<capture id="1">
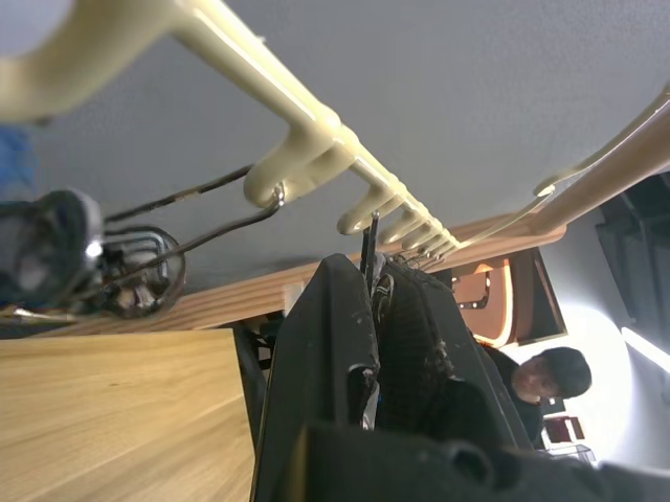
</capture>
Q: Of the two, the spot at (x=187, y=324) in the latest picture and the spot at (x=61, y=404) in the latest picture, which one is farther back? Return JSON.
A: {"estimate": "spot at (x=187, y=324) in the latest picture"}
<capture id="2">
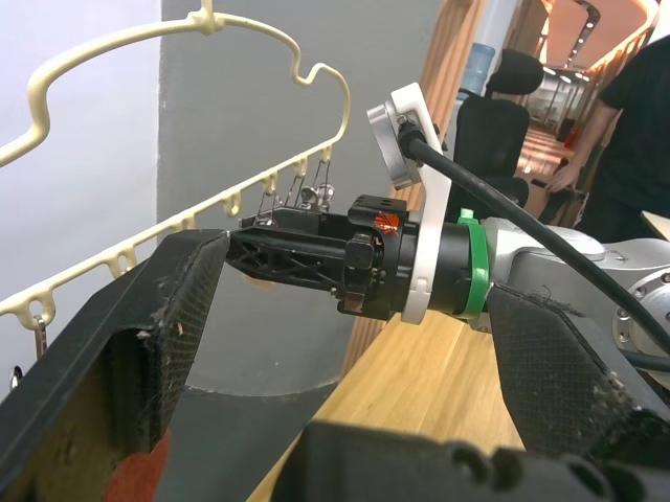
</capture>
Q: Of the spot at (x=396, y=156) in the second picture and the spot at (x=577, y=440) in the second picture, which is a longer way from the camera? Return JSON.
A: {"estimate": "spot at (x=396, y=156) in the second picture"}
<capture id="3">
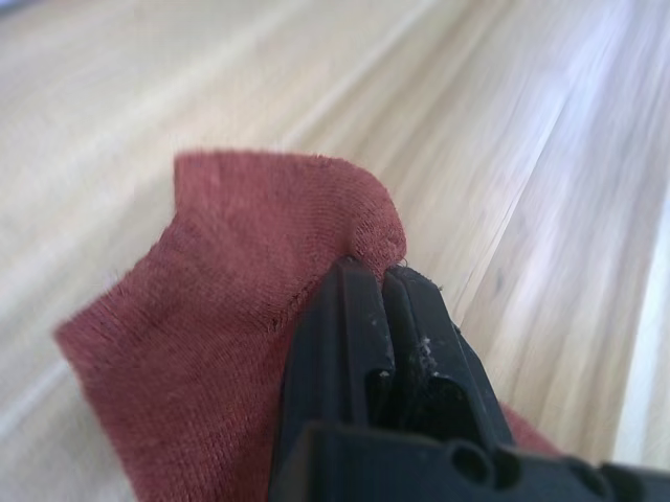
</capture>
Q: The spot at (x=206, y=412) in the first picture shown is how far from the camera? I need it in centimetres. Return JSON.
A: {"estimate_cm": 46.1}
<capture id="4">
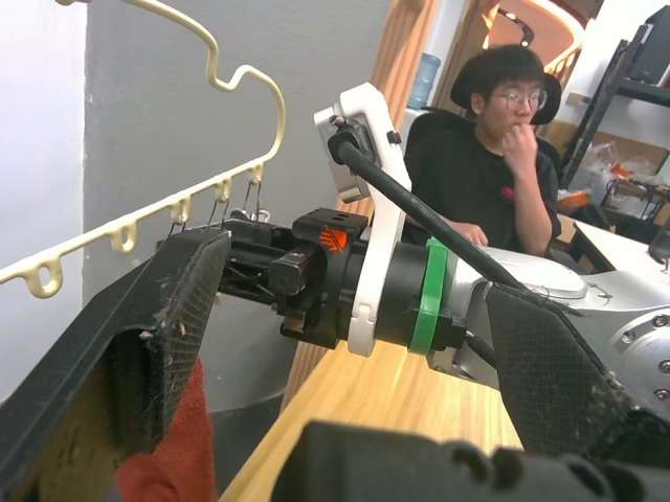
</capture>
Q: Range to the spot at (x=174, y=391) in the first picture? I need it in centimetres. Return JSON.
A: {"estimate_cm": 42.7}
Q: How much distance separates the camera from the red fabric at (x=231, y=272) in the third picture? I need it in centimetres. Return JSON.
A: {"estimate_cm": 9.2}
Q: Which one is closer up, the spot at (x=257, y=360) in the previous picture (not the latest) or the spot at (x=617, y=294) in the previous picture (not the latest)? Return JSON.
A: {"estimate": "spot at (x=257, y=360) in the previous picture (not the latest)"}
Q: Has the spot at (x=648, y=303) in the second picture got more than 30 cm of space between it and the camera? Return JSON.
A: {"estimate": false}
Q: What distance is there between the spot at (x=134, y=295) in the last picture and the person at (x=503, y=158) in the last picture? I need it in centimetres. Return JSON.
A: {"estimate_cm": 105.5}
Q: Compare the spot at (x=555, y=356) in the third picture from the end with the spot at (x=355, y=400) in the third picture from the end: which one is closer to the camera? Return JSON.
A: {"estimate": "spot at (x=555, y=356) in the third picture from the end"}
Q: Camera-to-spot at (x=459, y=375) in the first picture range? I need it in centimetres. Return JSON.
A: {"estimate_cm": 6.1}
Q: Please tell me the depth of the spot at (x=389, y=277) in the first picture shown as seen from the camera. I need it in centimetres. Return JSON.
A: {"estimate_cm": 9.2}
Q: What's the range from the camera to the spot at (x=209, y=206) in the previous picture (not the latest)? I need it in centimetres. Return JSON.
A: {"estimate_cm": 10.0}
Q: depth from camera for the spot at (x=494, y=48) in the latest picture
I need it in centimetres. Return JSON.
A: {"estimate_cm": 97.9}
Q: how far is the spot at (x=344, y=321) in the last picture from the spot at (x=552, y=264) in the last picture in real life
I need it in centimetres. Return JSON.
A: {"estimate_cm": 10.6}
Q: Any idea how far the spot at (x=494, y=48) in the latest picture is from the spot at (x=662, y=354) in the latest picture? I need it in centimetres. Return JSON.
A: {"estimate_cm": 99.5}
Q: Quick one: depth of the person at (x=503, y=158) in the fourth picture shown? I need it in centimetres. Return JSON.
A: {"estimate_cm": 99.5}
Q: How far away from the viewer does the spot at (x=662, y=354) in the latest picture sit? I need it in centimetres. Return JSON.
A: {"estimate_cm": 17.5}
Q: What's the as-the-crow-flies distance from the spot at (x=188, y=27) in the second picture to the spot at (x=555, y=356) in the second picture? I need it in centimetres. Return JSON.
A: {"estimate_cm": 15.8}
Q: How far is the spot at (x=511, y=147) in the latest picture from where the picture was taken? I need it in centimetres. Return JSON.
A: {"estimate_cm": 96.8}
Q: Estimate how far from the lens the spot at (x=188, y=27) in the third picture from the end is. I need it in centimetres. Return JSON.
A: {"estimate_cm": 15.1}
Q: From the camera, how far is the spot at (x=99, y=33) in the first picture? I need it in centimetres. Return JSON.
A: {"estimate_cm": 5.9}
